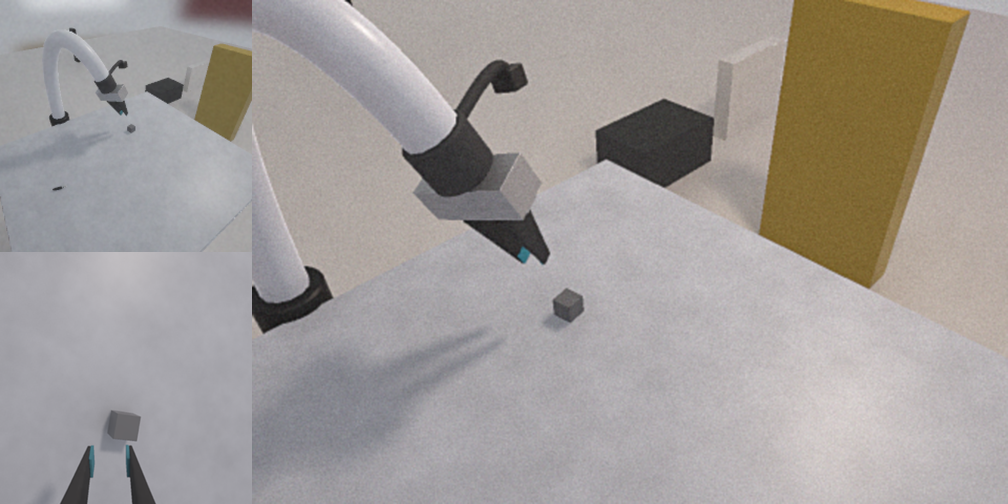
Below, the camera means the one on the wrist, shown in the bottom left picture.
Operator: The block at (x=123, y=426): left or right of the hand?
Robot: Right.
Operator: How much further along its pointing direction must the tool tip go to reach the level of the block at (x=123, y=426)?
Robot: About 59 millimetres.
